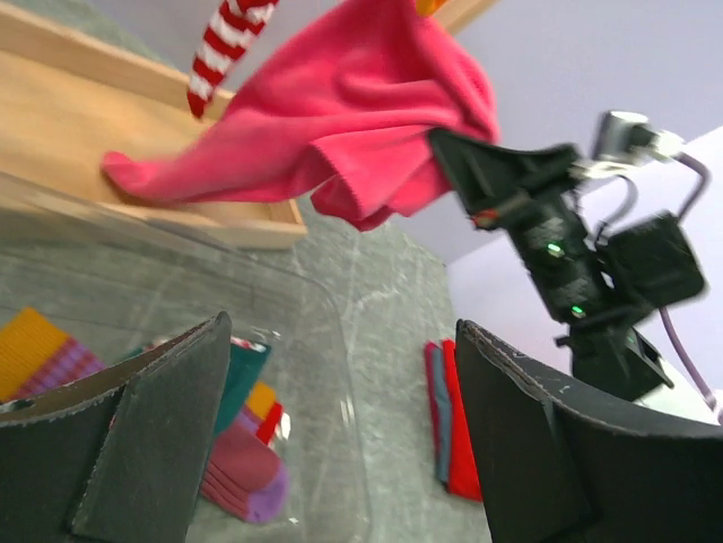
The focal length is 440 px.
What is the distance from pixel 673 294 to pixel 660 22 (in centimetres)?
60.3

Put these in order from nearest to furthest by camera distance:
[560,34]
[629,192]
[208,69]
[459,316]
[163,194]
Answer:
[208,69] < [163,194] < [560,34] < [629,192] < [459,316]

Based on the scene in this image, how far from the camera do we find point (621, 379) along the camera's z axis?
1.209 ft

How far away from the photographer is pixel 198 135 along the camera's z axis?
2.091 feet

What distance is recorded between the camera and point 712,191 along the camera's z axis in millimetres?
847

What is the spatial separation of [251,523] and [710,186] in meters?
0.99

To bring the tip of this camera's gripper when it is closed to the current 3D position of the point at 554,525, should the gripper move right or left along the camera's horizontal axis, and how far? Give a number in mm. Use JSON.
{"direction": "right", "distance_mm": 39}

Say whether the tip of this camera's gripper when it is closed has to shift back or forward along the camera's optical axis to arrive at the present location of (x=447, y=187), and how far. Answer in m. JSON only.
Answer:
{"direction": "forward", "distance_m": 0.251}

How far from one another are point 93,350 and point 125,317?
48 mm

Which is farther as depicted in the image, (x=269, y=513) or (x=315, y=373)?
(x=315, y=373)

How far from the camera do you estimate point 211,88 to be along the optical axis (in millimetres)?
417

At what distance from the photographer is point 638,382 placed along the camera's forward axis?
1.197 feet

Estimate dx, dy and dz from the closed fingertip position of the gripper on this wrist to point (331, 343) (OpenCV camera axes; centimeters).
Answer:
(-3.8, 8.8, 53.2)

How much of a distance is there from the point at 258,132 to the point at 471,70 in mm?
196

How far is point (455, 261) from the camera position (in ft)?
3.93

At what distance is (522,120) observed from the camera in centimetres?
83.6

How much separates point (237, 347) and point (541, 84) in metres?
0.68

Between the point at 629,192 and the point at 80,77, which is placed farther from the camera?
the point at 629,192

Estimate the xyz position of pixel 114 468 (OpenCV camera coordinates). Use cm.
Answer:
(-4.5, 3.5, 7.9)

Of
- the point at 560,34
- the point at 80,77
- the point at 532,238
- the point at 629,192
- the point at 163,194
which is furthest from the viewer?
the point at 629,192

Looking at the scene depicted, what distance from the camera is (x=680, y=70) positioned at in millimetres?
776

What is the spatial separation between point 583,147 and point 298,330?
2.278 feet

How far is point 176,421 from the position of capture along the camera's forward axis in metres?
0.11

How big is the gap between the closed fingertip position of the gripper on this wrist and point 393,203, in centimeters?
26.9

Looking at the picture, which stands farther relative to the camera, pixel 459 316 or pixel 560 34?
pixel 459 316

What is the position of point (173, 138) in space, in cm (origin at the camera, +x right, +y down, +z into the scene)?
(-25.4, -18.4, 59.8)

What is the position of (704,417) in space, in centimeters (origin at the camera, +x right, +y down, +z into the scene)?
(28.4, 11.8, 36.0)
